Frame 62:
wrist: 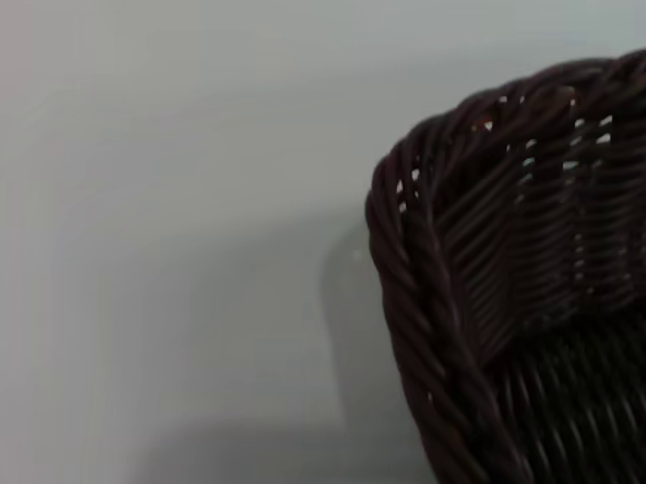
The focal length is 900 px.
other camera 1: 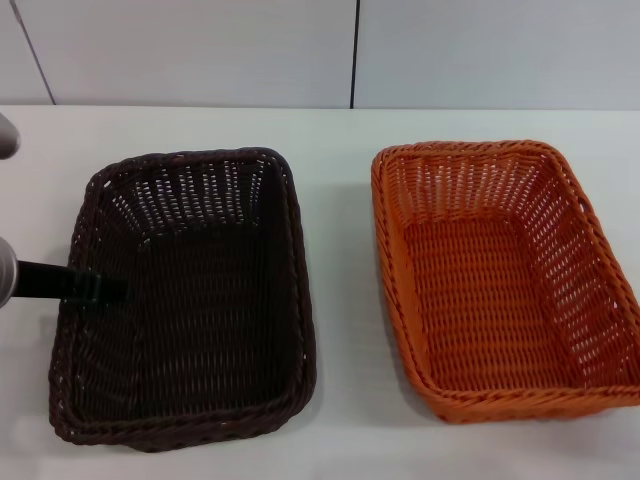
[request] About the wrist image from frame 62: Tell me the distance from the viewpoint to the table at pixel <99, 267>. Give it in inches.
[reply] 16.0 inches.
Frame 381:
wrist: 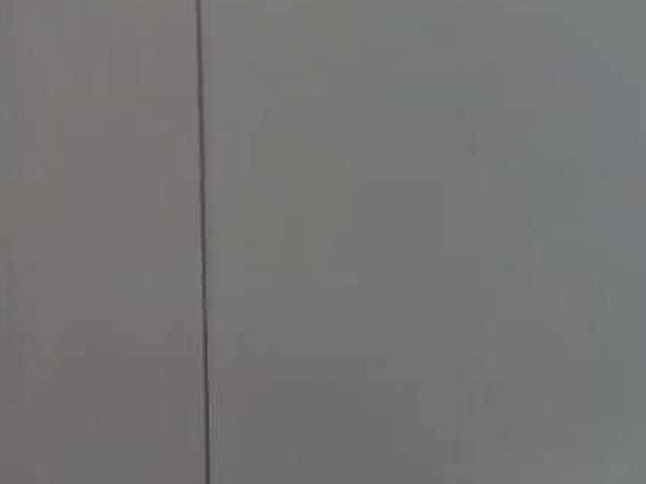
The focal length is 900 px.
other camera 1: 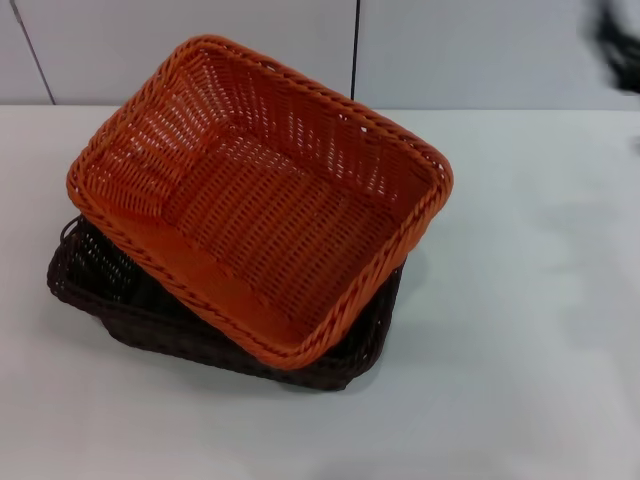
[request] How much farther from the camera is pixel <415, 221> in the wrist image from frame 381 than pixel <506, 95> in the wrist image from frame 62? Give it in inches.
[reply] 9.8 inches.
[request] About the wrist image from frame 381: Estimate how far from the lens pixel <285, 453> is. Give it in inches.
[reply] 23.8 inches.
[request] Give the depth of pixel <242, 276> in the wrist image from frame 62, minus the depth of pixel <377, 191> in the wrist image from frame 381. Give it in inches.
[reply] -6.5 inches.
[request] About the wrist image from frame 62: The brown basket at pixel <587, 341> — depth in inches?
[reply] 15.2 inches.
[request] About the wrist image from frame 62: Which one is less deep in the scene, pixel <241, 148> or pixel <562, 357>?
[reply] Pixel <562, 357>.
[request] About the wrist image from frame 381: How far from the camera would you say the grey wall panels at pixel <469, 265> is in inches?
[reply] 21.9 inches.
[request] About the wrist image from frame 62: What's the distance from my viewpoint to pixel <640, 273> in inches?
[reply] 15.3 inches.
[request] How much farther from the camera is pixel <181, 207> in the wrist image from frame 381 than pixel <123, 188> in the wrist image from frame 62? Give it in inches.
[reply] 7.1 inches.
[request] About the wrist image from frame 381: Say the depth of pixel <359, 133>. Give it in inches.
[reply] 22.6 inches.
